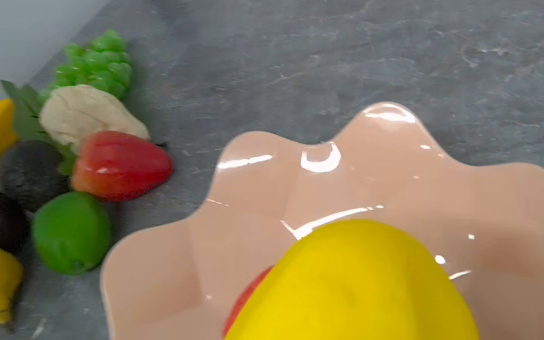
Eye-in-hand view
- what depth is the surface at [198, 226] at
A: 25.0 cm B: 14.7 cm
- A
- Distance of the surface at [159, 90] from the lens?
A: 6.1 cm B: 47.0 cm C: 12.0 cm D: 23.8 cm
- B
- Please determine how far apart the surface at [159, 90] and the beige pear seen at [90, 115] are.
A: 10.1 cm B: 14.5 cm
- A
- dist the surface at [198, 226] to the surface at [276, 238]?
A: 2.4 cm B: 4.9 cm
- B
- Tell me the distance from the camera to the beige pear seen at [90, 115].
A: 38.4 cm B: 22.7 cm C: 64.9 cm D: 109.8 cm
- A
